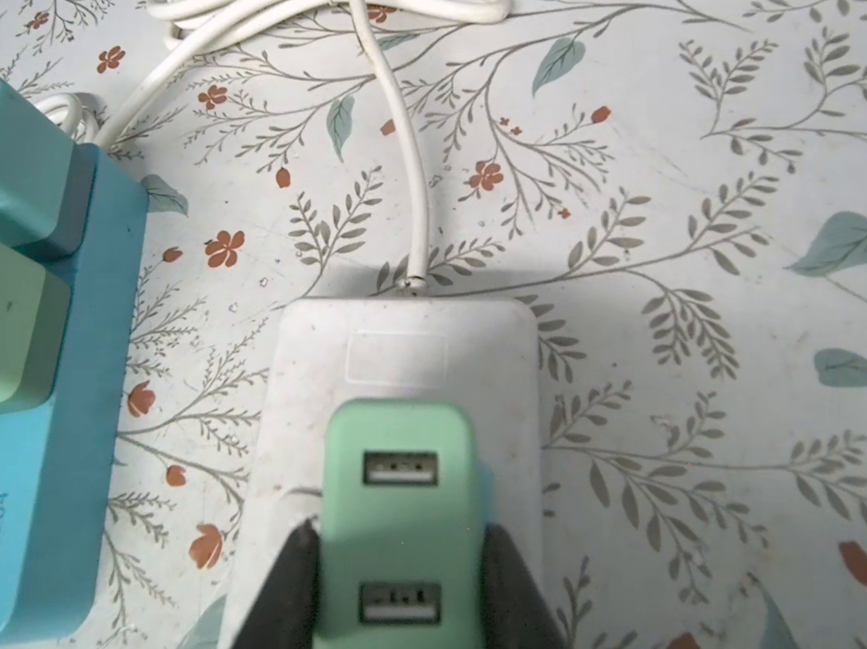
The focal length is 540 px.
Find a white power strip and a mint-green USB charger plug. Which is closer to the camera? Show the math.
White power strip: at (426, 349), depth ≈ 15.2 cm
Mint-green USB charger plug: at (400, 606), depth ≈ 8.1 cm
Compare the depths: 8.1 < 15.2
Closer: mint-green USB charger plug
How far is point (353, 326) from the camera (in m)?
0.159
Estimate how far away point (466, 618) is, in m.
0.080
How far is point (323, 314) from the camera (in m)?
0.163
